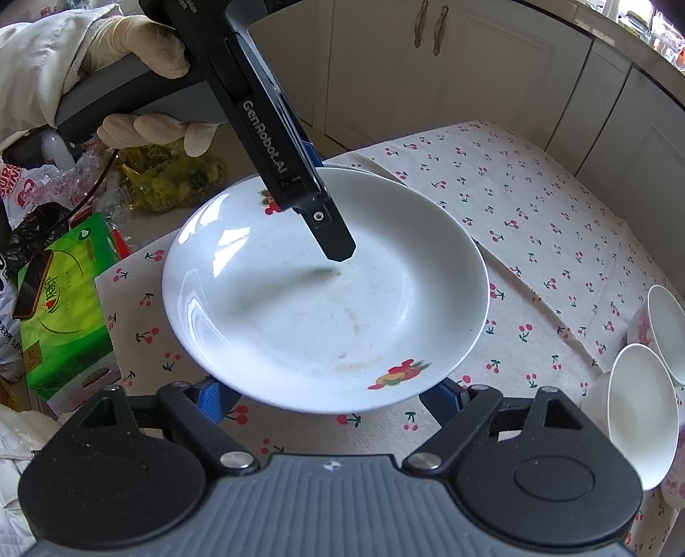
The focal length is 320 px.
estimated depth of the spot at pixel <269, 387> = 118 mm
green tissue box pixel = <64, 300>
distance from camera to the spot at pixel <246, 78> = 104 mm
